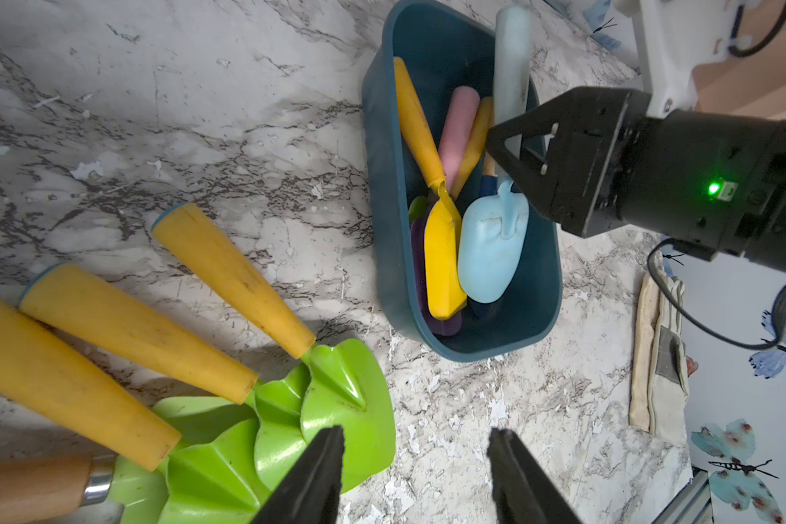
If the green shovels at pixel (349, 391) and the pale blue shovel at pixel (491, 252) were packed into a tray keeping their left-to-right order from the photo, which end would the green shovels at pixel (349, 391) go in, left or right?

left

Listing them left to right as the camera sees them, which should I name first, the green shovels at pixel (349, 391) or the pale blue shovel at pixel (491, 252)?

the green shovels

